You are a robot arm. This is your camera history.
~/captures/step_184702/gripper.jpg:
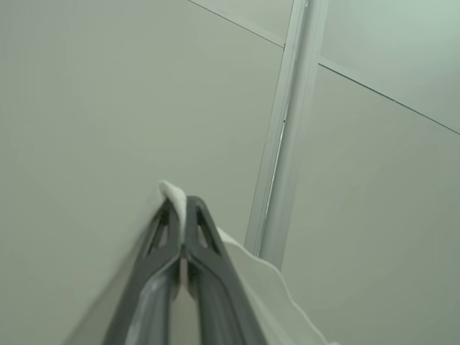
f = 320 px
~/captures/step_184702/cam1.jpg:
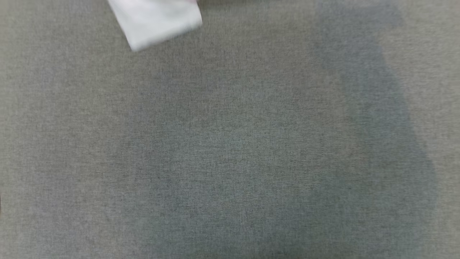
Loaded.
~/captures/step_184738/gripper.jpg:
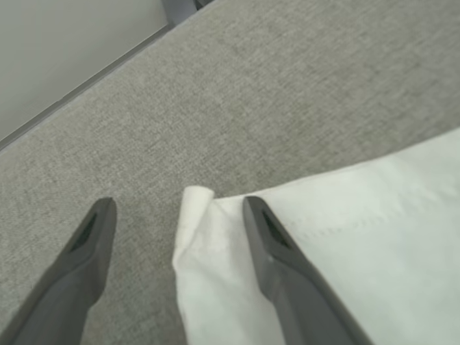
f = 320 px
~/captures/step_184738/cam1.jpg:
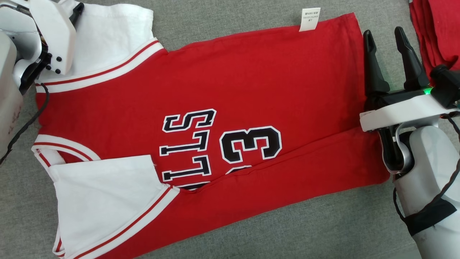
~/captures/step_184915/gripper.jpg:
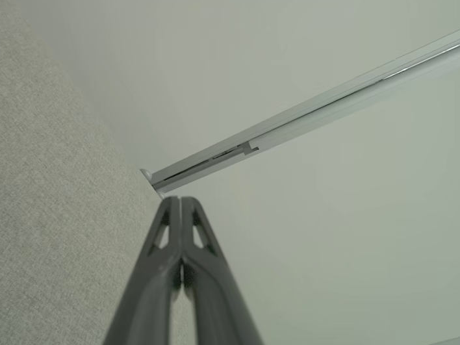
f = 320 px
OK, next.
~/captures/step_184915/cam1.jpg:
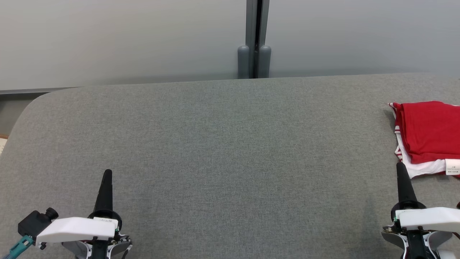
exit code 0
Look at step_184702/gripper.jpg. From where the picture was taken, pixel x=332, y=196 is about 59.5 centimeters away.
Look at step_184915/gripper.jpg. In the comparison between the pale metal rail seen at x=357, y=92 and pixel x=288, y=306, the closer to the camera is the pale metal rail seen at x=357, y=92.
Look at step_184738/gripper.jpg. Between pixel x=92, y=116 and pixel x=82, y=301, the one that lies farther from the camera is pixel x=92, y=116.
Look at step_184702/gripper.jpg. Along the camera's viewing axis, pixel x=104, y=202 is 40.9 centimeters out.
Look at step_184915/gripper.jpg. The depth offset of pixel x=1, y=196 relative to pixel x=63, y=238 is -3.3 centimeters.
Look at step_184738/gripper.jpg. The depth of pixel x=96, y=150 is 11.5 centimeters.
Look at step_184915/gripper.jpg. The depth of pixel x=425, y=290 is 106.1 centimeters.
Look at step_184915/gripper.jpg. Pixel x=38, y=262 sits 18.3 centimeters from the camera.
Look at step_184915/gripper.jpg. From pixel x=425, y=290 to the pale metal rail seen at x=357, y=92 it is 72.5 centimeters.
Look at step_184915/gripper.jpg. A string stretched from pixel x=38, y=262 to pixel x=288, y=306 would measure 100.8 centimeters.
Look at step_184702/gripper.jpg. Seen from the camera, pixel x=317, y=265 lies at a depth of 56.2 centimeters.
